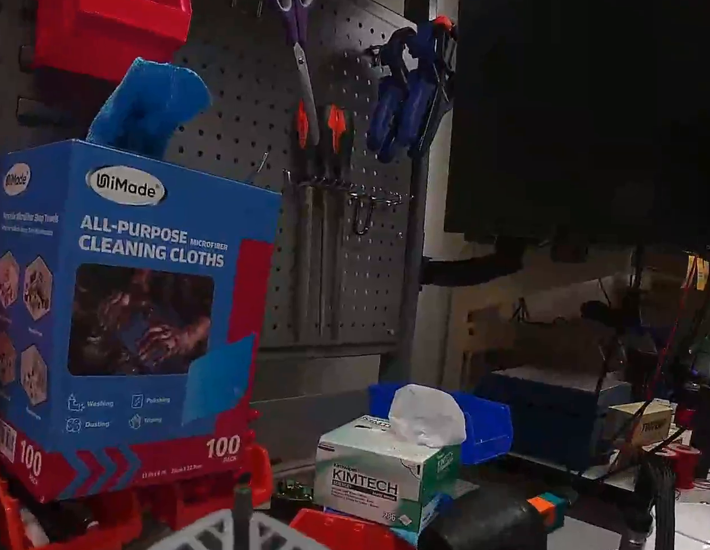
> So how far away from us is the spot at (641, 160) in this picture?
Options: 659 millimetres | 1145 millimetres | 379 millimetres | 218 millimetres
659 millimetres
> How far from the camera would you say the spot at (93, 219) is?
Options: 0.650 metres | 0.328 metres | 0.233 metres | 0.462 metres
0.328 metres
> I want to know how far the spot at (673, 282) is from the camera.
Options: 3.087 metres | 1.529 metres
1.529 metres
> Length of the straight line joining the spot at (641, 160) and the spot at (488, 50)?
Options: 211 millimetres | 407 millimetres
211 millimetres
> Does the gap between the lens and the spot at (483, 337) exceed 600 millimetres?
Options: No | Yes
Yes
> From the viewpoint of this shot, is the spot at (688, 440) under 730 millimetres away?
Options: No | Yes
No
